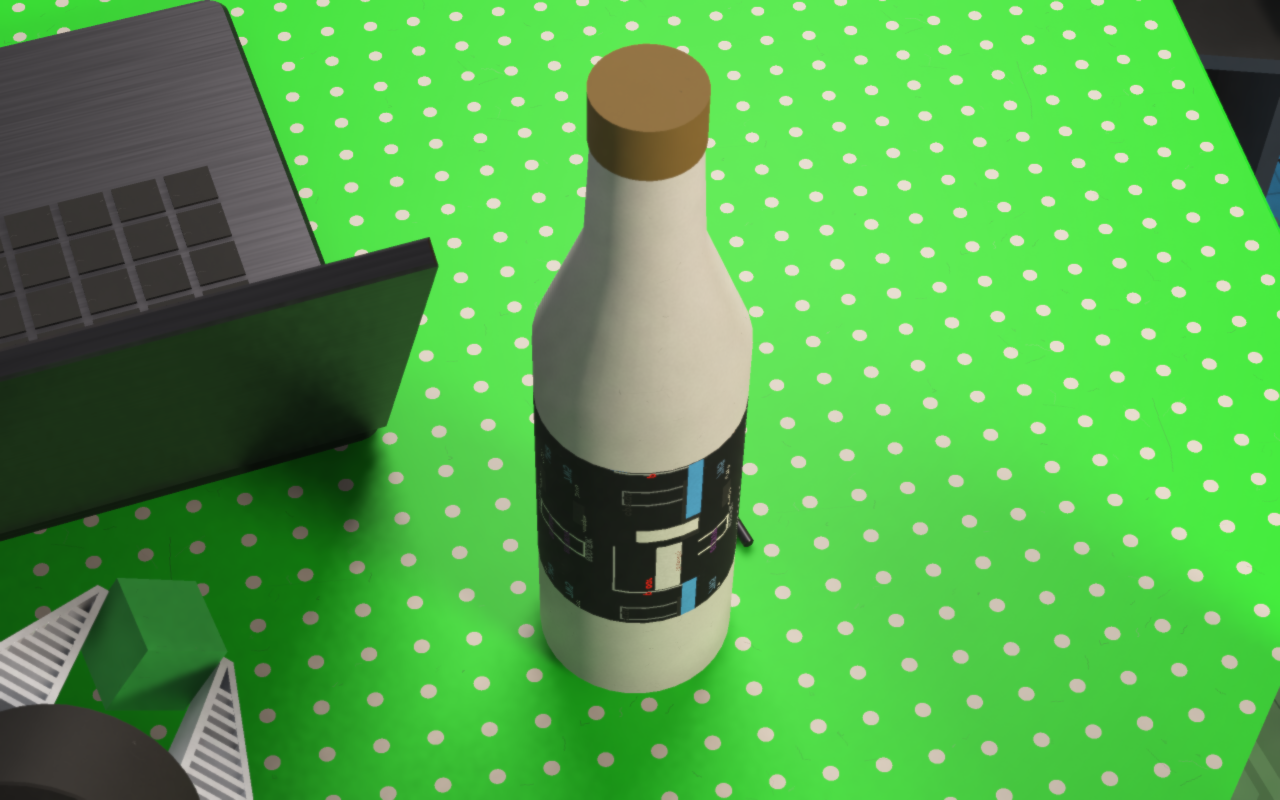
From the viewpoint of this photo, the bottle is 625 millimeters away.
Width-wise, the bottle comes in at 58 millimeters.
